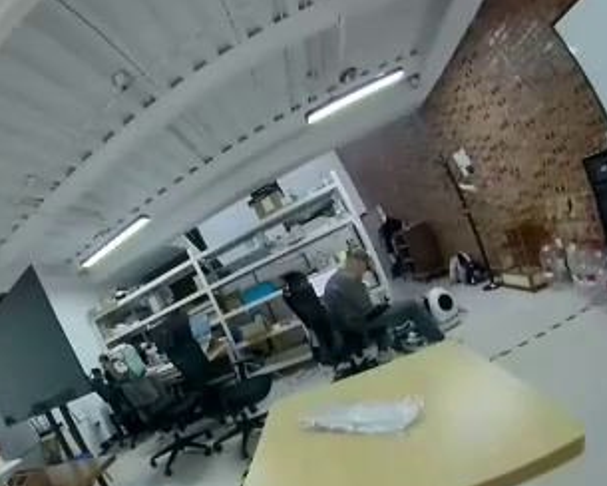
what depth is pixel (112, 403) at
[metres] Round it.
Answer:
2.67 metres.
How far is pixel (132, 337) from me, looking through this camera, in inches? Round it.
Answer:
145 inches.
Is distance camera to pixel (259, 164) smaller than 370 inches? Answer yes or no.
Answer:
Yes.
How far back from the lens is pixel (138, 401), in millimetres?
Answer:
1907 millimetres.
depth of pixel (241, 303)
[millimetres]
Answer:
3789 millimetres.
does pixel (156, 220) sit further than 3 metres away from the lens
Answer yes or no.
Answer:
Yes.
